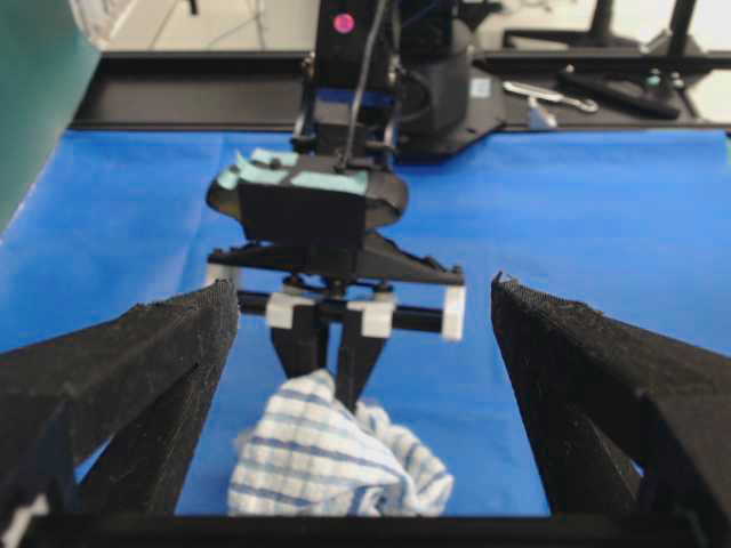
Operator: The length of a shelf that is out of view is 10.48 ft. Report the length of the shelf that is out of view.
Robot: The shelf is 10.48 ft long.
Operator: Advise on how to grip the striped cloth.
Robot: Pinch a raised fold gently.
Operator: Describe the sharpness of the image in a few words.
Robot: Slightly soft and grainy.
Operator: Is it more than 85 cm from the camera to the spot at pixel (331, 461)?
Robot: no
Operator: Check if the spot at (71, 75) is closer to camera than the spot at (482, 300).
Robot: no
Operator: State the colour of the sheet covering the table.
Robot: The sheet covering the table is blue.
